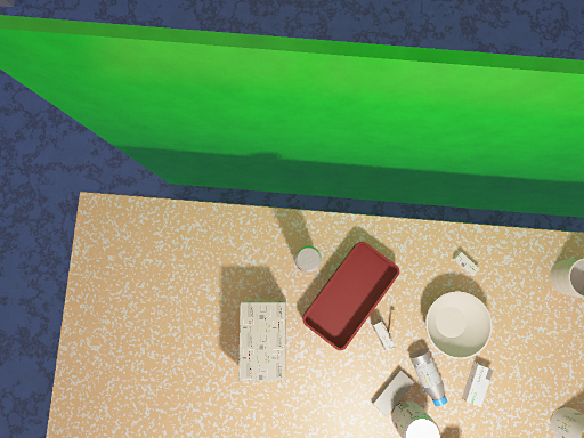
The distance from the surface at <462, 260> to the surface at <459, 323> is 5.6 inches.
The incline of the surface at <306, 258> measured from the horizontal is 0°.
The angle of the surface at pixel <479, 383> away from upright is 89°.
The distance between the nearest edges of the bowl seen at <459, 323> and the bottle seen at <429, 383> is 0.7 inches.
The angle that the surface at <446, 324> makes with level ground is 0°.
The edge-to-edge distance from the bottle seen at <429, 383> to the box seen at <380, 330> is 1.6 inches.
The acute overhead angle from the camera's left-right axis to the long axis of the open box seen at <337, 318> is 53°.
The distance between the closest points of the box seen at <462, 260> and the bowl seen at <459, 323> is 2.1 inches.
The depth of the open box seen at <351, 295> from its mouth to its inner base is 1.3 inches.
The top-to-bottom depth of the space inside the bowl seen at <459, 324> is 1.9 inches.
